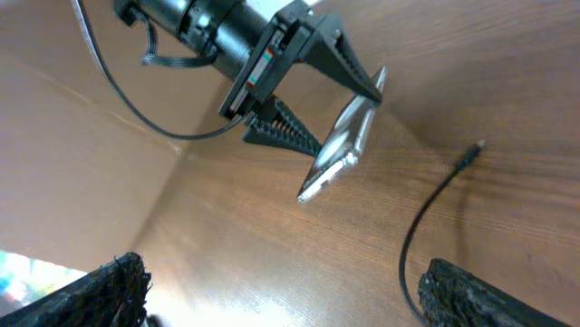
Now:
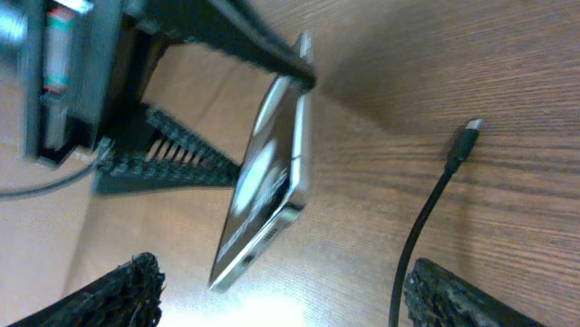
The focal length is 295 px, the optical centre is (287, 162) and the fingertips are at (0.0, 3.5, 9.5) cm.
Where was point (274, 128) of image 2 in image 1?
[348, 125]
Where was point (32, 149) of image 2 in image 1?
[224, 110]
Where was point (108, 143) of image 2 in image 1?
[253, 115]
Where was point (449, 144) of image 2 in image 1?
[461, 154]
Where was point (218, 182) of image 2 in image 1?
[308, 151]
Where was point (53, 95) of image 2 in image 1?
[247, 86]
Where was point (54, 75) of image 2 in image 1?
[253, 77]
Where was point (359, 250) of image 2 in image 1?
[389, 218]
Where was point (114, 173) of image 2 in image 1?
[257, 132]
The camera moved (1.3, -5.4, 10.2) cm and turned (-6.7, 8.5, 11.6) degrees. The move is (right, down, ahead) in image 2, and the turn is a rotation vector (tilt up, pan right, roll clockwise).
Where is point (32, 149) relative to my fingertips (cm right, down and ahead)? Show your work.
In image 1: (224, 110)
Lens distortion: small
With the camera's turn undone = (224, 110) rotated by (6.7, -8.5, -11.6) degrees = (161, 90)
Shift in x = 161 - 32 = 129 px
Pixels from centre = 161 - 287 = -126 px
Depth = (focal length * move right - pixels from centre * move ahead) / shift = (295 * 1.3 - (-126) * 10.2) / 129 = (383.5 - (-1285.2)) / 129 = 1668.7 / 129 = 12.9 cm
Right of the camera ~ -11.3 cm
Down from the camera ~ -0.6 cm
Offset = (right, down, depth) - fingertips = (-11.3, -0.6, 12.9) - (0.0, 3.5, 9.5) = (-11.3, -4.1, 3.4) cm
If I closed now, would that point be between the fingertips? no
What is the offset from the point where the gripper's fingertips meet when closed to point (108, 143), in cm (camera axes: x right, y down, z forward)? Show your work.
In image 1: (253, 115)
Lens distortion: small
With the camera's turn undone = (253, 115) rotated by (6.7, -8.5, -11.6) degrees = (193, 90)
Shift in x = 193 - 108 = 85 px
Pixels from centre = 193 - 287 = -94 px
Depth = (focal length * move right - pixels from centre * move ahead) / shift = (295 * 1.3 - (-94) * 10.2) / 85 = (383.5 - (-958.8)) / 85 = 1342.3 / 85 = 15.8 cm
Right of the camera = (x - centre x) * depth / focal length = (108 - 287) * 15.8 / 295 = -9.6 cm
Down from the camera = (y - centre y) * depth / focal length = (143 - 162) * 15.8 / 295 = -1.0 cm
Offset = (right, down, depth) - fingertips = (-9.6, -1.0, 15.8) - (0.0, 3.5, 9.5) = (-9.6, -4.5, 6.3) cm
If I closed now, would that point be between the fingertips? no
